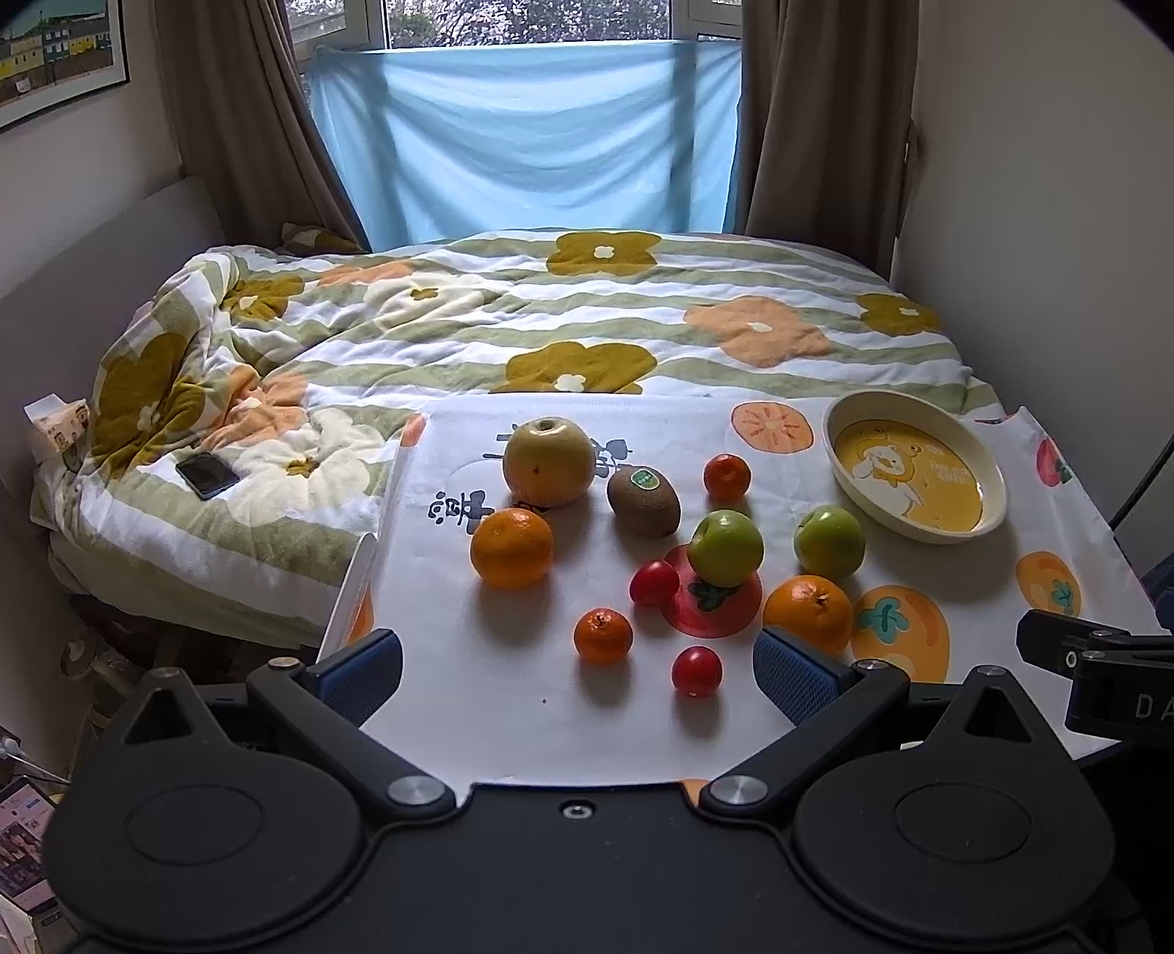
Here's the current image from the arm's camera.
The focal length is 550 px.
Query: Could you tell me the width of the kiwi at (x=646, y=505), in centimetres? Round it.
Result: 5 centimetres.
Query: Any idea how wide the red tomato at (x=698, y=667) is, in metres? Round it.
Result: 0.03 metres.
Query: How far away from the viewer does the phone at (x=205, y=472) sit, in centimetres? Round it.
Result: 77 centimetres.
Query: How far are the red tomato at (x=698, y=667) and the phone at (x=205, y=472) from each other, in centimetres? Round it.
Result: 85 centimetres.
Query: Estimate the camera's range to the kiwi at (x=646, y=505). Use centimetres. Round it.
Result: 40 centimetres.
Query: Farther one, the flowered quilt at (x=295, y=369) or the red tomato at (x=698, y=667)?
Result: The flowered quilt.
